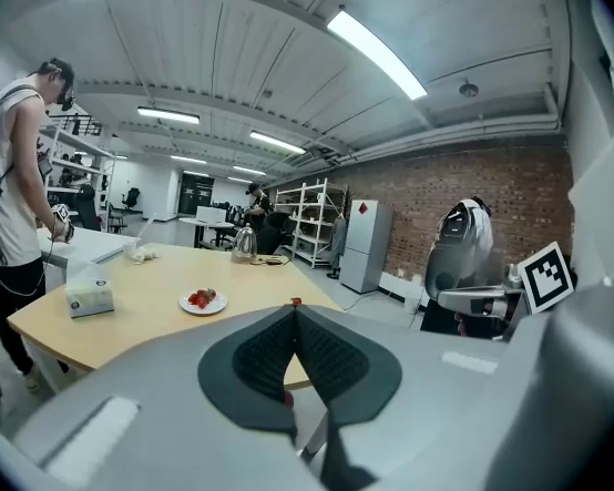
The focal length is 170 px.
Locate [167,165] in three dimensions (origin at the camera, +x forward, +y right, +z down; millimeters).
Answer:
(4003, -4545, -2532)

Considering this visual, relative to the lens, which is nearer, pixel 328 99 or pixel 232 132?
pixel 328 99

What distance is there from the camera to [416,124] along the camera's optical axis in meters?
2.056

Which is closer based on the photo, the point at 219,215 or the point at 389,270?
the point at 219,215

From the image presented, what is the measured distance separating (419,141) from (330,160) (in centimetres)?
196.9

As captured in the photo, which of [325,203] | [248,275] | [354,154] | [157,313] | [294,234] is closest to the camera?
[157,313]

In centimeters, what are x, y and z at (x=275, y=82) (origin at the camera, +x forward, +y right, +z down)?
(159.8, -38.3, -217.6)

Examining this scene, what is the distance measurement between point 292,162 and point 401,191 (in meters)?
3.109

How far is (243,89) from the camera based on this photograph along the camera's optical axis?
67.22 inches

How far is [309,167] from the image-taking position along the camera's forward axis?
4.459 m

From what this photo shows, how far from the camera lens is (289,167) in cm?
477.8

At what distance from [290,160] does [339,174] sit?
5.196 feet

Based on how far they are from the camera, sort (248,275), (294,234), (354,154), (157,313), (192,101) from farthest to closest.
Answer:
(294,234) > (354,154) > (192,101) > (248,275) > (157,313)

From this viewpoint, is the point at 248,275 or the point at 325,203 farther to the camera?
the point at 325,203

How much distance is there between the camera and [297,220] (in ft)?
13.816

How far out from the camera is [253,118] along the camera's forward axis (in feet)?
7.317

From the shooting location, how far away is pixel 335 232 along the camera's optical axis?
10.599 feet

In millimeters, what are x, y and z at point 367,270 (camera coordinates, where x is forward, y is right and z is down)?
(2602, 956, 412)

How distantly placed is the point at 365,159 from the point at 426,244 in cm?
197.6

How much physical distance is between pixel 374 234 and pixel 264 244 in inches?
72.01

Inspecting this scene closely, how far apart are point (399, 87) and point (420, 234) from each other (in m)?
2.053

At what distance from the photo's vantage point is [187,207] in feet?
14.150

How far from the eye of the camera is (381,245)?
2683mm
